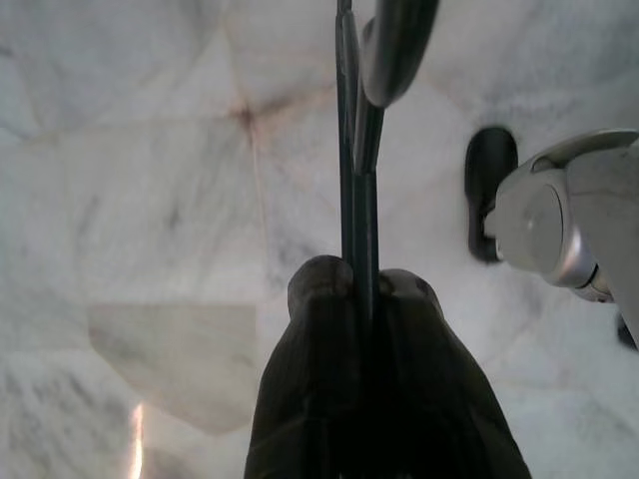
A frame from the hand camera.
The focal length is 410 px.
Input: Taking depth into account, what's the distance between pixel (199, 328) and pixel (283, 96)?
Output: About 428 millimeters.
Input: Locate a pale marble floor and estimate the distance from the camera (millimetres).
Output: (150, 200), 702 millimeters
Input: Which one is deeper in the image, pixel (54, 365) or pixel (195, 222)?
Output: Pixel (54, 365).
